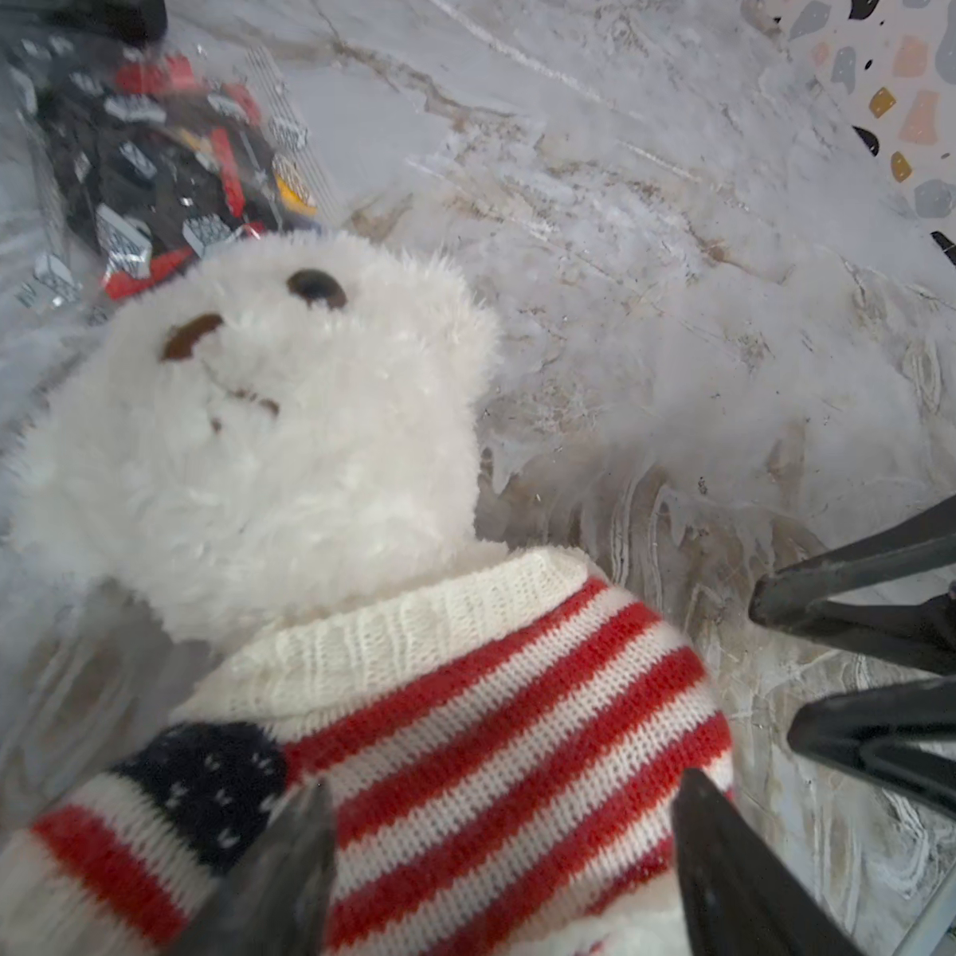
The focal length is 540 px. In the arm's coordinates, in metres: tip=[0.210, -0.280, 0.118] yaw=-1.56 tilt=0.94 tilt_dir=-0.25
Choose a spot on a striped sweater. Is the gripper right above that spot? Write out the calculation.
Striped sweater: pixel (493, 711)
Where the gripper would land: (462, 807)
Error right in the image ≈ 0.007 m
Error up in the image ≈ 0.018 m
Image right, in the arm's axes = (cos(yaw), sin(yaw)) = (cos(-1.56), sin(-1.56)) = (0.011, -1.000)
Image up, in the arm's axes = (-sin(yaw), cos(yaw)) = (1.000, 0.011)
Move = error right · image right + error up · image up = 0.007 · (0.011, -1.000) + 0.018 · (1.000, 0.011) = (0.018, -0.007) m
Target = tip + move = (0.210, -0.280) + (0.018, -0.007) = (0.228, -0.287) m
Length of the move = √(0.018² + (-0.007)²) = 0.019 m
Lined up (within 0.02 m)? 0.019 < 0.02, so yes
